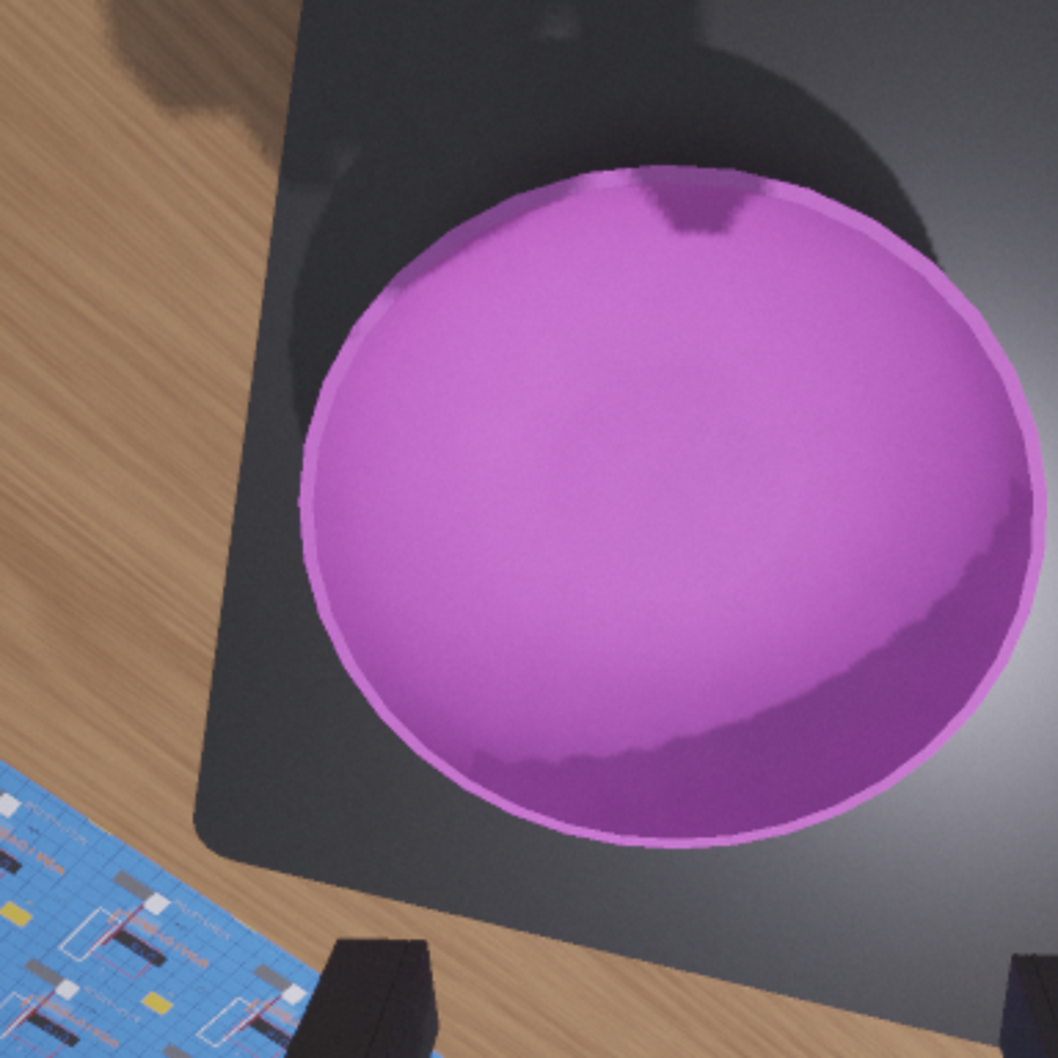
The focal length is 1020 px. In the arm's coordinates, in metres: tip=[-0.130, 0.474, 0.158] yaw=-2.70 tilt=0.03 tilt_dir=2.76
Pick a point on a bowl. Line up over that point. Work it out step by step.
Bowl: at (673, 508)
Where the gripper would land: (704, 498)
Gap right in the picture ≈ -0.008 m
Gap up in the picture ≈ -0.003 m
Picture right, in the arm's axes = (cos(yaw), sin(yaw)) = (cos(-2.70), sin(-2.70)) = (-0.904, -0.427)
Picture up, in the arm's axes = (-sin(yaw), cos(yaw)) = (0.427, -0.904)
Move = gap right · picture right + gap up · picture up = -0.008 · (-0.904, -0.427) + (-0.003) · (0.427, -0.904) = (0.006, 0.006) m
Target = tip + move = (-0.130, 0.474) + (0.006, 0.006) = (-0.124, 0.480) m
Length of the move = √(0.006² + 0.006²) = 0.008 m
Lined up already (within 0.02 m)? 0.008 < 0.02, so yes
